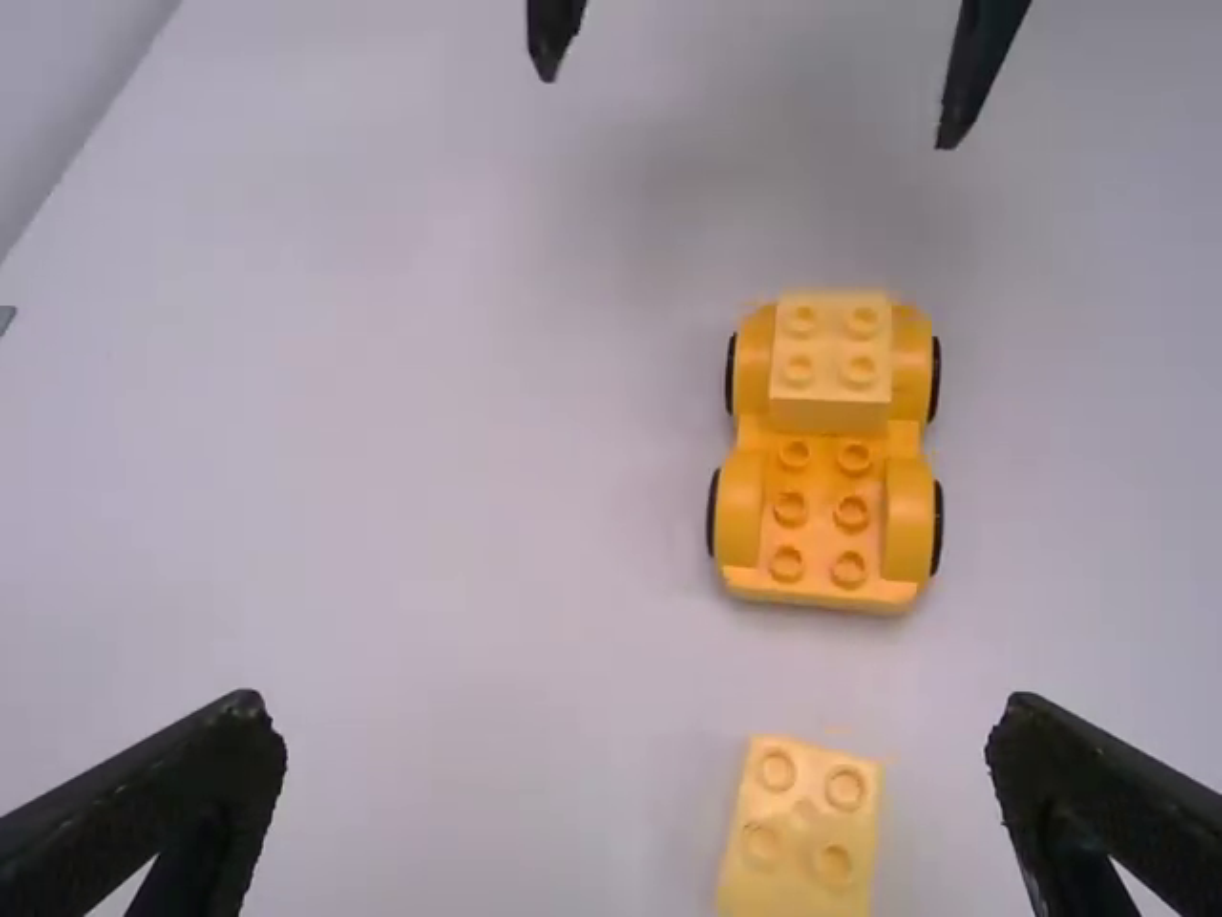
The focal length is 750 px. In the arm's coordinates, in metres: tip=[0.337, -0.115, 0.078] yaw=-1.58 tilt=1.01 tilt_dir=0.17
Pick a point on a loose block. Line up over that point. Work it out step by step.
Loose block: at (802, 830)
Going straight down, the gripper lands at: (737, 808)
Offset right in the picture: about 0.015 m
Offset up in the picture: about -0.005 m
Picture right, in the arm's axes = (cos(yaw), sin(yaw)) = (cos(-1.58), sin(-1.58)) = (-0.009, -1.000)
Picture up, in the arm's axes = (-sin(yaw), cos(yaw)) = (1.000, -0.009)
Move = offset right * picture right + offset up * picture up = 0.015 * (-0.009, -1.000) + (-0.005) * (1.000, -0.009) = (-0.005, -0.015) m
New position = tip + move = (0.337, -0.115) + (-0.005, -0.015) = (0.332, -0.130) m
Distance to move = sqrt((-0.005)^2 + (-0.015)^2) = 0.016 m
Already lined up (within 0.02 m)? 0.016 < 0.02, so yes
